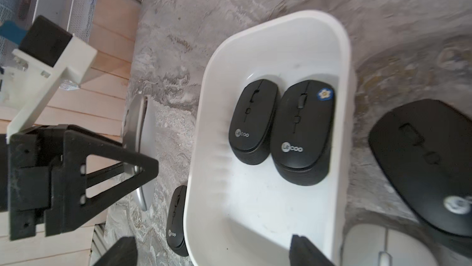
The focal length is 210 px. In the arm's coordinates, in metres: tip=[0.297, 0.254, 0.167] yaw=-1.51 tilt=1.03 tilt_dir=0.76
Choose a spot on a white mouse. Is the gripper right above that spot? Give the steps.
White mouse: at (389, 265)
Where the gripper would land: (337, 217)
Gap right in the image: about 0.038 m
Gap up in the image: about -0.025 m
Image right, in the arm's axes = (cos(yaw), sin(yaw)) = (cos(-1.51), sin(-1.51)) = (0.061, -0.998)
Image up, in the arm's axes = (-sin(yaw), cos(yaw)) = (0.998, 0.061)
Move = gap right * image right + gap up * image up = 0.038 * (0.061, -0.998) + (-0.025) * (0.998, 0.061) = (-0.023, -0.039) m
Goal = tip + move = (0.297, 0.254) + (-0.023, -0.039) = (0.274, 0.215) m
Length of the move = sqrt((-0.023)^2 + (-0.039)^2) = 0.045 m
Lined up (within 0.02 m)? 0.045 >= 0.02, so no
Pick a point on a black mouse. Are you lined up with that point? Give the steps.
Black mouse: at (301, 135)
Where the gripper would land: (337, 217)
Gap right in the image: about -0.012 m
Gap up in the image: about 0.070 m
Image right, in the arm's axes = (cos(yaw), sin(yaw)) = (cos(-1.51), sin(-1.51)) = (0.061, -0.998)
Image up, in the arm's axes = (-sin(yaw), cos(yaw)) = (0.998, 0.061)
Move = gap right * image right + gap up * image up = -0.012 * (0.061, -0.998) + 0.070 * (0.998, 0.061) = (0.069, 0.016) m
Goal = tip + move = (0.297, 0.254) + (0.069, 0.016) = (0.366, 0.270) m
Length of the move = sqrt(0.069^2 + 0.016^2) = 0.071 m
Lined up (within 0.02 m)? 0.071 >= 0.02, so no
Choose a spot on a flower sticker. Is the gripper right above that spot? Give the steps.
Flower sticker: at (326, 94)
Where the gripper would land: (337, 217)
Gap right in the image: about 0.011 m, after correcting for the viewing angle (in raw pixels, the point is left of the landing spot)
Gap up in the image: about 0.105 m
Image right, in the arm's axes = (cos(yaw), sin(yaw)) = (cos(-1.51), sin(-1.51)) = (0.061, -0.998)
Image up, in the arm's axes = (-sin(yaw), cos(yaw)) = (0.998, 0.061)
Move = gap right * image right + gap up * image up = 0.011 * (0.061, -0.998) + 0.105 * (0.998, 0.061) = (0.105, -0.005) m
Goal = tip + move = (0.297, 0.254) + (0.105, -0.005) = (0.402, 0.249) m
Length of the move = sqrt(0.105^2 + (-0.005)^2) = 0.105 m
Lined up (within 0.02 m)? 0.105 >= 0.02, so no
